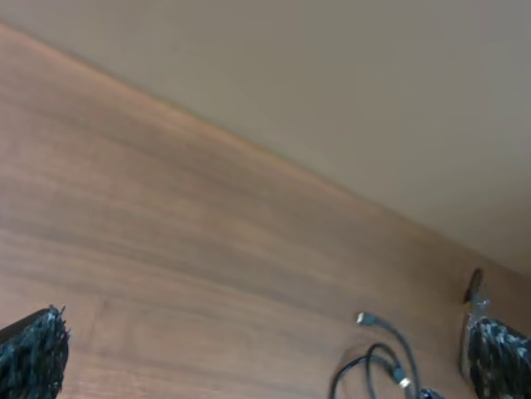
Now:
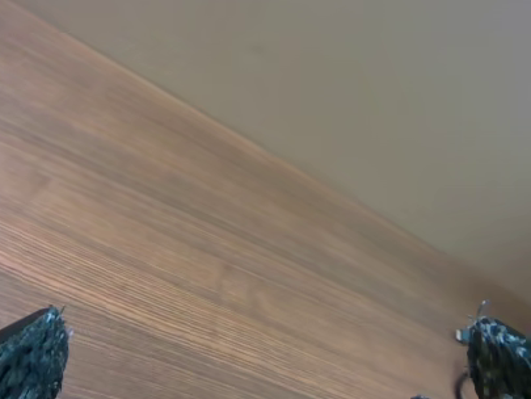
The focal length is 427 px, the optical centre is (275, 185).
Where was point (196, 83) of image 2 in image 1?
[106, 46]
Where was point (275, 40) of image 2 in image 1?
[190, 4]
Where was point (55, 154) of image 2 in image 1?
out of view
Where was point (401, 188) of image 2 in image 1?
[344, 152]
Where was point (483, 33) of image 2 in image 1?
[442, 7]
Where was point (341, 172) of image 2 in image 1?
[278, 136]
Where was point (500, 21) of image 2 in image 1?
out of view
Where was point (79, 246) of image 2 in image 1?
out of view
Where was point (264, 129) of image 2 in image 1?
[190, 93]
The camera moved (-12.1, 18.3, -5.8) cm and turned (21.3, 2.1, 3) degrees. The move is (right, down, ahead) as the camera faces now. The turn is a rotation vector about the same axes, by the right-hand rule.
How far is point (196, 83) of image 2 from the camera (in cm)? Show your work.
Same point in image 1: (106, 46)
Lens distortion: small
With the camera's turn undone = (106, 46) rotated by (-21.3, -2.1, -3) degrees = (93, 218)
Disparity in y = 218 − 83 = 135 px
Pixels from centre = 218 − 185 = 33 px
Depth = (focal length × move down − pixels from centre × move ahead) / disparity = (427 × 18.3 − 33 × (-5.8)) / 135 = (7814.1 − (-191.4)) / 135 = 8005.5 / 135 = 59.3 cm
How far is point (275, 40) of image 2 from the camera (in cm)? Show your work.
Same point in image 1: (190, 4)
Lens distortion: small
With the camera's turn undone = (190, 4) rotated by (-21.3, -2.1, -3) degrees = (176, 176)
Disparity in y = 176 − 40 = 136 px
Pixels from centre = 176 − 185 = -9 px
Depth = (focal length × move down − pixels from centre × move ahead) / disparity = (427 × 18.3 − (-9) × (-5.8)) / 136 = (7814.1 − 52.2) / 136 = 7761.9 / 136 = 57.1 cm
